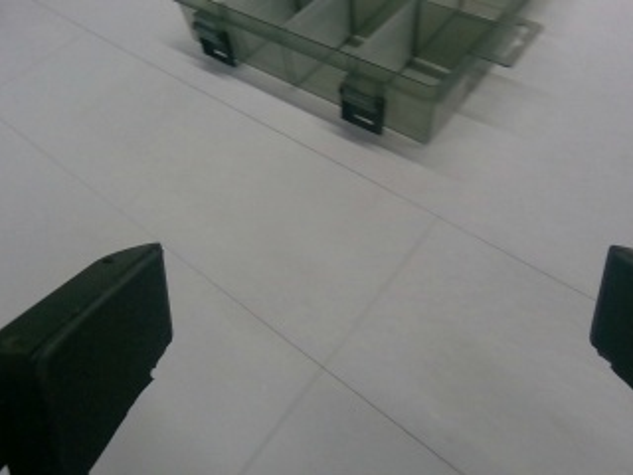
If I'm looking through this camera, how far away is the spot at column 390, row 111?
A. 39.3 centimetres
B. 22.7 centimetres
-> B. 22.7 centimetres
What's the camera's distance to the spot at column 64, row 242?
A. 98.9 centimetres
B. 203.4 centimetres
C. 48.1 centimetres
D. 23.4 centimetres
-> D. 23.4 centimetres
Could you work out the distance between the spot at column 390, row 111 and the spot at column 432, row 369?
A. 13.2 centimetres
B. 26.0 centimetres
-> A. 13.2 centimetres
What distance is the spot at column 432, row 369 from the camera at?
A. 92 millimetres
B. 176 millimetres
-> B. 176 millimetres
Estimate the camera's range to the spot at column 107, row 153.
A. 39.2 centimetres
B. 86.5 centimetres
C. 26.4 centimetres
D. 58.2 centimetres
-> C. 26.4 centimetres
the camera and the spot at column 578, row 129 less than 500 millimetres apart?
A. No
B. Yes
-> B. Yes
